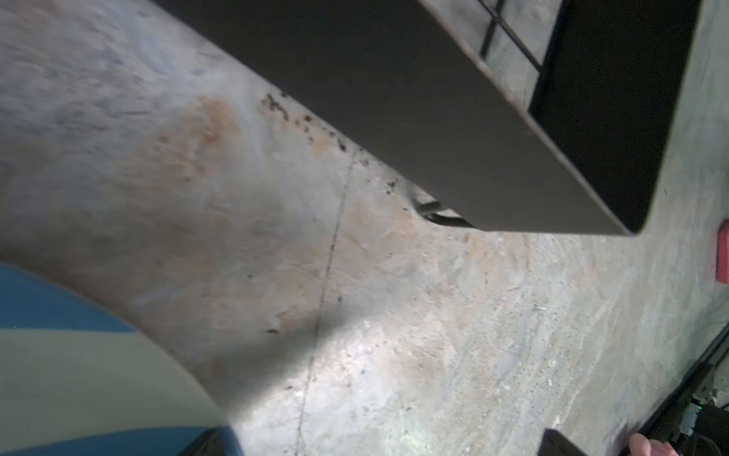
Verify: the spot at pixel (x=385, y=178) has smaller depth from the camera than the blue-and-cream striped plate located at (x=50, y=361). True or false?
false
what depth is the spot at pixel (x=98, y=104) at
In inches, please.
Around 3.5 in.
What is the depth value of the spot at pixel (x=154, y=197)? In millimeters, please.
Approximately 93 mm.
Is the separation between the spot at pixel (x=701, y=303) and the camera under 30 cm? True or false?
false
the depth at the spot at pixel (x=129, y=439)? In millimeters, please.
Estimated at 87 mm.
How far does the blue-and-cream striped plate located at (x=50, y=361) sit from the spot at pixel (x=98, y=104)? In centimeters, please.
Approximately 5.9 cm.
